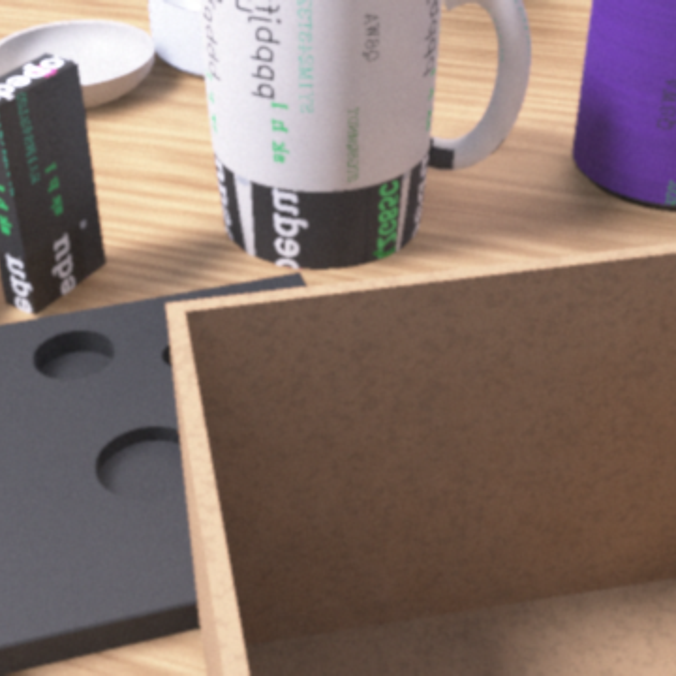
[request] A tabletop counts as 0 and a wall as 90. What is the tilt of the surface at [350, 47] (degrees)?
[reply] about 89°
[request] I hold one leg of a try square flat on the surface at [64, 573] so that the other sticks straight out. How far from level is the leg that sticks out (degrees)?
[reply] about 90°
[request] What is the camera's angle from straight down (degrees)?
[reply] about 53°
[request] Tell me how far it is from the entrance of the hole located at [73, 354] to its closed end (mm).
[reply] about 7 millimetres
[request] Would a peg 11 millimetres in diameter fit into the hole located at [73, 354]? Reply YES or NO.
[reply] YES
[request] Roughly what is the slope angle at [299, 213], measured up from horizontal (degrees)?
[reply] about 87°
